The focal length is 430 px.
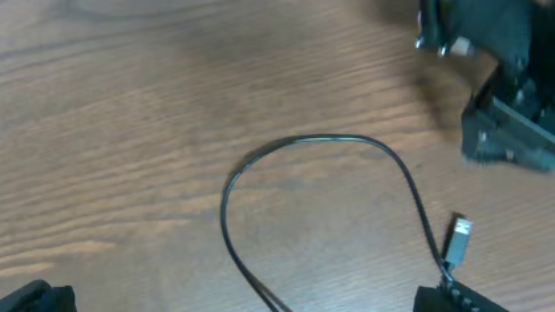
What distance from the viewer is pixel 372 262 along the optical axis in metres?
0.391

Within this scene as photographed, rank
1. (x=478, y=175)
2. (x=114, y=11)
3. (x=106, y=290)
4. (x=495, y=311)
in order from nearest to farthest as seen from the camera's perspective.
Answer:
(x=495, y=311) < (x=106, y=290) < (x=478, y=175) < (x=114, y=11)

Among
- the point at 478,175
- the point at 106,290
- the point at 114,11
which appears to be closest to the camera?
the point at 106,290

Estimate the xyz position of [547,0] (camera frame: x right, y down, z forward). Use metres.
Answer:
(0.266, -0.153, 0.441)

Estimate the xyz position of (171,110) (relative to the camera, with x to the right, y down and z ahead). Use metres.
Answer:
(-0.103, -0.044, 0.415)

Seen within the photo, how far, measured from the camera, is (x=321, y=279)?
38.7 cm

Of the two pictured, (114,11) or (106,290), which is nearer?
(106,290)

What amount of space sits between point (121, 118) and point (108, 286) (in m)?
0.158

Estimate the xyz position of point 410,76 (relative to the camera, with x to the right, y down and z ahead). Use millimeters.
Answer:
(127, -77, 424)

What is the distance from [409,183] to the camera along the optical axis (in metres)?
0.404

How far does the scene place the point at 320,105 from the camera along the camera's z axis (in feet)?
1.369

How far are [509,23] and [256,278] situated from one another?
0.901ft

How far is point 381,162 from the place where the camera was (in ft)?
1.338

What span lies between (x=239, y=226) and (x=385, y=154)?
0.494 feet

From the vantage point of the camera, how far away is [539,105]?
0.891 ft

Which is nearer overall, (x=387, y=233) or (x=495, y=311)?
(x=495, y=311)

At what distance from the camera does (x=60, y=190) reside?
1.306 ft

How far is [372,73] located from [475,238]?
0.582 ft

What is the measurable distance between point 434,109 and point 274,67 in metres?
0.158

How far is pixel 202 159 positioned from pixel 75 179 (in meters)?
0.124

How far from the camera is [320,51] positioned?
16.86 inches

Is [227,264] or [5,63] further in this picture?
[5,63]

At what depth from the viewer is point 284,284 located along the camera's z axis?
386mm
